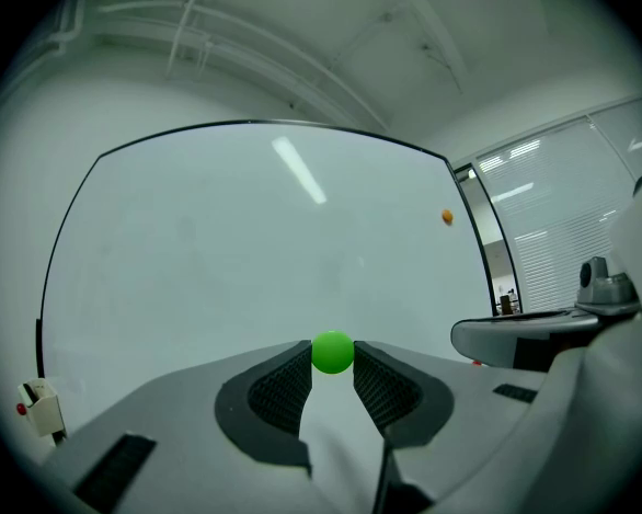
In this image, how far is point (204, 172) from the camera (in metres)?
0.268

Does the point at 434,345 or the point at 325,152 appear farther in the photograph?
the point at 325,152

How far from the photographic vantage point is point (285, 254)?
233mm

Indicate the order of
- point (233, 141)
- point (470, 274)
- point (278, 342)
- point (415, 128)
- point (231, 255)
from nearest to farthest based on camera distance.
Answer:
point (278, 342) → point (231, 255) → point (470, 274) → point (233, 141) → point (415, 128)

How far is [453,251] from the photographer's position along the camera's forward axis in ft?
0.906

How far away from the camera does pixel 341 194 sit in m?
0.283

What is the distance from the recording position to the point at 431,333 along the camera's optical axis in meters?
0.216

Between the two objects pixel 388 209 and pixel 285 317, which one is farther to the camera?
pixel 388 209

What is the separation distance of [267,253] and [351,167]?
0.240 metres

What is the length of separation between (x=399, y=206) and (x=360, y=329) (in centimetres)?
23.5

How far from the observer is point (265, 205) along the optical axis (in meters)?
0.257

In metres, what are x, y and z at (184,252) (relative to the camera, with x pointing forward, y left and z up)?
(0.215, 0.208, 0.008)

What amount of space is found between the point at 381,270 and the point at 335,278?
74 mm

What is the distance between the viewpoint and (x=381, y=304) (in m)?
0.225

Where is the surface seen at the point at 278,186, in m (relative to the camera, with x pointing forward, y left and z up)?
(0.272, 0.074, 0.122)

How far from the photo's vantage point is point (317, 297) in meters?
0.218

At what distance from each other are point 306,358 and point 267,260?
0.518ft
